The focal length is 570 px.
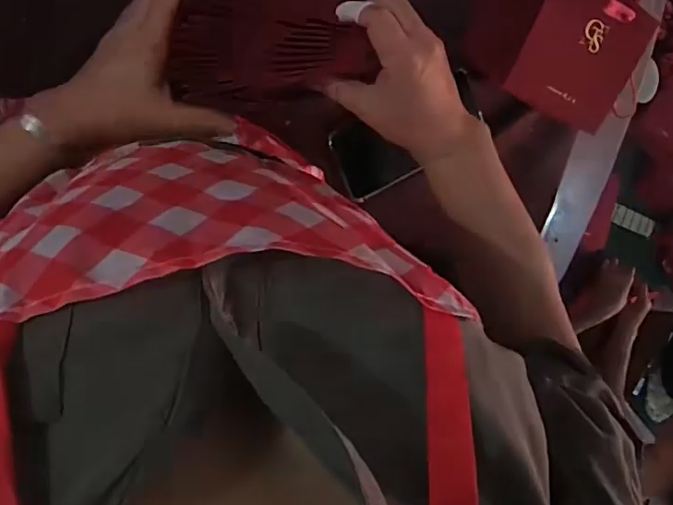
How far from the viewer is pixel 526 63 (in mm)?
497

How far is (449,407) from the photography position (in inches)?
8.14

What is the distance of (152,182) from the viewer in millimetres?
239

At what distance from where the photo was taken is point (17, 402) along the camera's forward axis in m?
0.158

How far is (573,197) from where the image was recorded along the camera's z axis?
684 mm

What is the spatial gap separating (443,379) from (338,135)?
1.237ft

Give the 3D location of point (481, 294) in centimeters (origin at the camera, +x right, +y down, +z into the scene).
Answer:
(10.7, 3.3, 40.7)

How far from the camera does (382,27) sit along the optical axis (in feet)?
1.212

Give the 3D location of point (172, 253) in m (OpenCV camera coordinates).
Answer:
(-0.057, 0.001, 0.192)

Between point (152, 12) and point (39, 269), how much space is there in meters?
0.240

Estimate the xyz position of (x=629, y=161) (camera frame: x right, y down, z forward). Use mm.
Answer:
(562, -143, 963)

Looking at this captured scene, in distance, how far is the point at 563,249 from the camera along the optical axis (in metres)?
0.709

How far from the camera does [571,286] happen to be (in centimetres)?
108.7

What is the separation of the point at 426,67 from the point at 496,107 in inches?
9.58

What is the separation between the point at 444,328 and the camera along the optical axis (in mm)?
228
